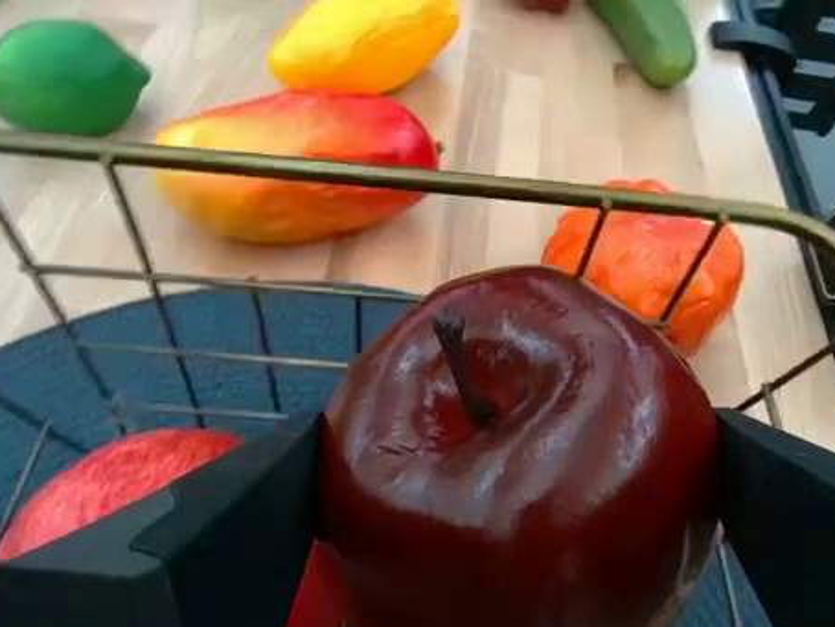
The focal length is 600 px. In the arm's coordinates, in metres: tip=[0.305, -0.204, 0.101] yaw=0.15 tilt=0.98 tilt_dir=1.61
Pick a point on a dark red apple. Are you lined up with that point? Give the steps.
Dark red apple: at (517, 467)
Where the gripper would land if lowered vertically: (510, 440)
Gap right in the image ≈ -0.005 m
Gap up in the image ≈ -0.015 m
Image right, in the arm's axes = (cos(yaw), sin(yaw)) = (cos(0.15), sin(0.15)) = (0.989, 0.149)
Image up, in the arm's axes = (-sin(yaw), cos(yaw)) = (-0.149, 0.989)
Move = gap right · image right + gap up · image up = -0.005 · (0.989, 0.149) + (-0.015) · (-0.149, 0.989) = (-0.003, -0.016) m
New position = tip + move = (0.305, -0.204) + (-0.003, -0.016) = (0.302, -0.220) m
Length of the move = √((-0.003)² + (-0.016)²) = 0.016 m
Lined up (within 0.02 m)? 0.016 < 0.02, so yes
